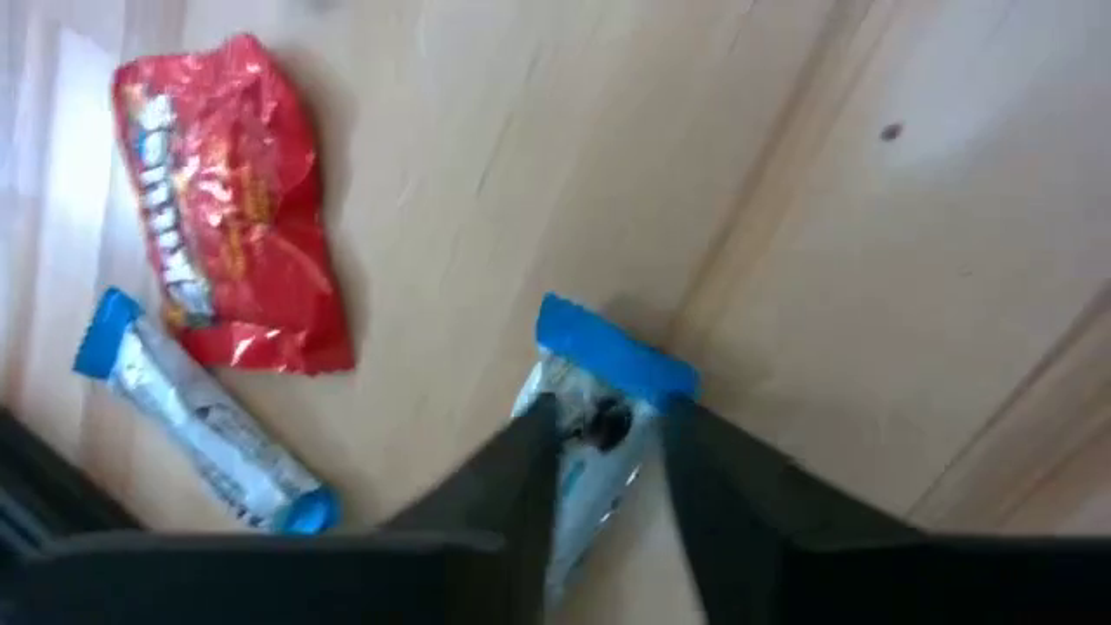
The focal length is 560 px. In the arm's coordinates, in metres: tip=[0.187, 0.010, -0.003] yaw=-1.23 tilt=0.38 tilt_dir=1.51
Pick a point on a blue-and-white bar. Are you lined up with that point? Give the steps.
Blue-and-white bar: pixel (598, 433)
Spot straight below the gripper: (612, 415)
Error right in the picture ≈ -0.004 m
Error up in the picture ≈ -0.004 m
Picture right, in the arm's axes = (cos(yaw), sin(yaw)) = (cos(-1.23), sin(-1.23)) = (0.334, -0.942)
Picture up, in the arm's axes = (-sin(yaw), cos(yaw)) = (0.942, 0.334)
Move = error right · picture right + error up · picture up = -0.004 · (0.334, -0.942) + (-0.004) · (0.942, 0.334) = (-0.005, 0.002) m
Target = tip + move = (0.187, 0.010) + (-0.005, 0.002) = (0.182, 0.012) m
Distance to move = √((-0.005)² + 0.002²) = 0.005 m
Lined up (within 0.02 m)? 0.005 < 0.02, so yes
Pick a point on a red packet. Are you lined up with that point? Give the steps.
Red packet: pixel (228, 207)
Spot straight below the gripper: (612, 415)
Error right in the picture ≈ -0.095 m
Error up in the picture ≈ 0.040 m
Picture right, in the arm's axes = (cos(yaw), sin(yaw)) = (cos(-1.23), sin(-1.23)) = (0.334, -0.942)
Picture up, in the arm's axes = (-sin(yaw), cos(yaw)) = (0.942, 0.334)
Move = error right · picture right + error up · picture up = -0.095 · (0.334, -0.942) + 0.040 · (0.942, 0.334) = (0.006, 0.103) m
Target = tip + move = (0.187, 0.010) + (0.006, 0.103) = (0.193, 0.113) m
Distance to move = √(0.006² + 0.103²) = 0.103 m
Lined up (within 0.02 m)? 0.103 ≥ 0.02, so no
